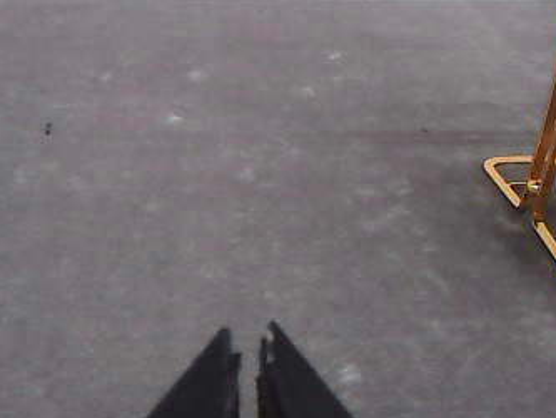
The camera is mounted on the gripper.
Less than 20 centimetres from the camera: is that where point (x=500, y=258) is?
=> nope
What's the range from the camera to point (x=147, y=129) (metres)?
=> 0.467 metres from the camera.
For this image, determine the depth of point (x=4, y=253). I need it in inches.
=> The camera is 13.9 inches from point (x=4, y=253).
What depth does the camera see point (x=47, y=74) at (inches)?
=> The camera is 20.9 inches from point (x=47, y=74).
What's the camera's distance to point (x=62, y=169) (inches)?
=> Point (x=62, y=169) sits about 16.5 inches away.
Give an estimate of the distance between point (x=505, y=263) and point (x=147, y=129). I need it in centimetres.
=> Looks like 22.6 centimetres.
